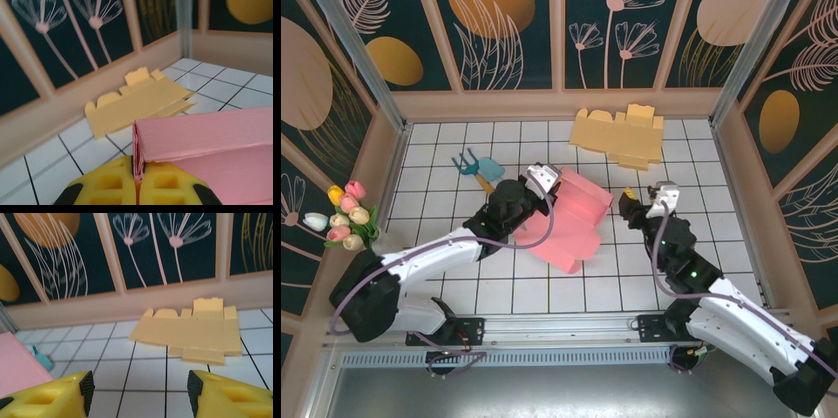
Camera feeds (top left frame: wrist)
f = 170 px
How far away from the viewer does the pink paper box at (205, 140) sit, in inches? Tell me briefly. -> From the viewpoint of this photo, the pink paper box at (205, 140) is 3.2in away.
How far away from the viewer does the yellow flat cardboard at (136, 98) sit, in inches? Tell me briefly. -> From the viewpoint of this photo, the yellow flat cardboard at (136, 98) is 22.4in away.
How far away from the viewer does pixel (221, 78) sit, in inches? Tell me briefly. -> From the viewpoint of this photo, pixel (221, 78) is 22.4in away.
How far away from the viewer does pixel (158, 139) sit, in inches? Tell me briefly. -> From the viewpoint of this photo, pixel (158, 139) is 3.3in away.
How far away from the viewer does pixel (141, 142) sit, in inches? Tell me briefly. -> From the viewpoint of this photo, pixel (141, 142) is 3.3in away.
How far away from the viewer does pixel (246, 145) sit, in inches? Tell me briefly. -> From the viewpoint of this photo, pixel (246, 145) is 3.2in away.
